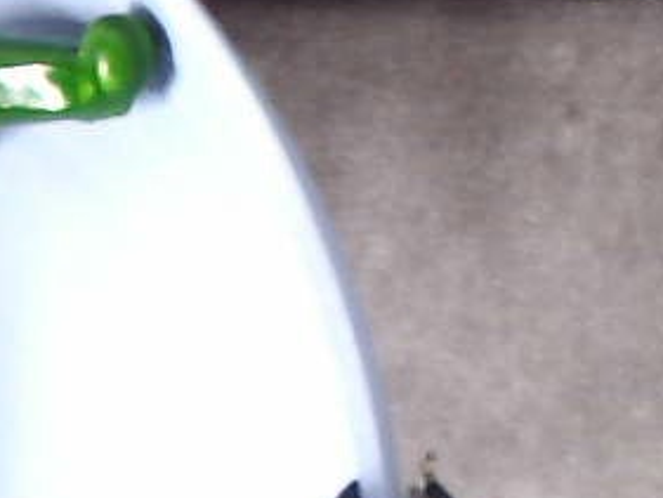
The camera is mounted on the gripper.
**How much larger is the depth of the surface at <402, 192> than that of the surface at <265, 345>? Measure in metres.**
Roughly 0.110 m.

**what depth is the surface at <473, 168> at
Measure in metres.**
About 0.247 m.

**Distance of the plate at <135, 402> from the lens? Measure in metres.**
I'd say 0.164 m.

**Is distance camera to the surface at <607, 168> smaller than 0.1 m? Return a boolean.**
false

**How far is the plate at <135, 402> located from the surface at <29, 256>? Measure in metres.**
Roughly 0.030 m.

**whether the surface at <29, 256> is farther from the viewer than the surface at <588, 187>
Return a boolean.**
false

